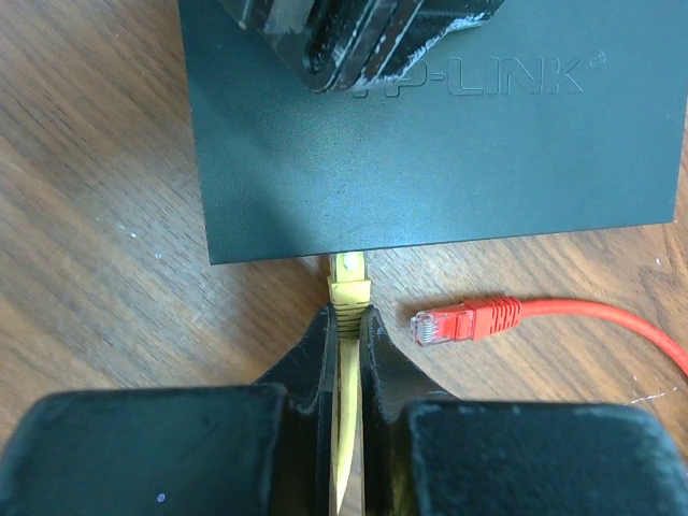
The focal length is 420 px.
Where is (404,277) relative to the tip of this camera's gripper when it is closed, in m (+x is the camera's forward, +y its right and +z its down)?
(0.010, 0.021, -0.013)

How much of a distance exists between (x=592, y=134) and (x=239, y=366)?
0.14 metres

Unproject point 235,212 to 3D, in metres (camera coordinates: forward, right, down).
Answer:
(0.119, -0.033, -0.015)

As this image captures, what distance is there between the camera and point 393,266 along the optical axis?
0.16 meters

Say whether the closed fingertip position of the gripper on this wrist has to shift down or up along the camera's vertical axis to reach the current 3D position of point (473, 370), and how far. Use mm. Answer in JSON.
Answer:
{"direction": "down", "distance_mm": 26}

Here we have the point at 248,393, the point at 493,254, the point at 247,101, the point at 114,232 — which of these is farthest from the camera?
the point at 493,254

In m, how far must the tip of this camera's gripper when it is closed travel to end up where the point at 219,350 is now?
0.05

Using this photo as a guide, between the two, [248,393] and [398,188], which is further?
[398,188]

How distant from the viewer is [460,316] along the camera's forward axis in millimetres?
153

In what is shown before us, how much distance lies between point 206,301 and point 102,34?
3.44 inches

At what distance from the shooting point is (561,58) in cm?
12.8

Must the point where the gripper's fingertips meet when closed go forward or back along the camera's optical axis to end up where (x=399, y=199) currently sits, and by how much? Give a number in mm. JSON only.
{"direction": "back", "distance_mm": 23}

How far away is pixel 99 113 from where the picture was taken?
12.8 centimetres

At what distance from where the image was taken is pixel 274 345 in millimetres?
154

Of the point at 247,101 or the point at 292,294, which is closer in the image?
the point at 247,101

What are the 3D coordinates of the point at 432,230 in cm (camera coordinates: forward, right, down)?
(13.1, 2.5, -1.0)

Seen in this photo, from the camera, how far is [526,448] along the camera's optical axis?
0.03 metres

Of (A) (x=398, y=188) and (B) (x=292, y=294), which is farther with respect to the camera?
(B) (x=292, y=294)

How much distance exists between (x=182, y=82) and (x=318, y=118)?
0.05 m

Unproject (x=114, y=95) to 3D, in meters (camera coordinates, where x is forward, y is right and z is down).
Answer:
(0.128, -0.073, -0.052)

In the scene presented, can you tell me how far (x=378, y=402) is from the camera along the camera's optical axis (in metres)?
0.07

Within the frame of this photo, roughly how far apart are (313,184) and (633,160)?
4.26 inches

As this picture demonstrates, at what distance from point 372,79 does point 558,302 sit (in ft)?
0.45

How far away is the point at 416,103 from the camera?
12.2cm

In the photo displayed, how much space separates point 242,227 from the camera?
0.12 m

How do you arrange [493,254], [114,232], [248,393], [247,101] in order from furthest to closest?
1. [493,254]
2. [114,232]
3. [247,101]
4. [248,393]

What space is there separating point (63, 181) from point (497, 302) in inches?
6.05
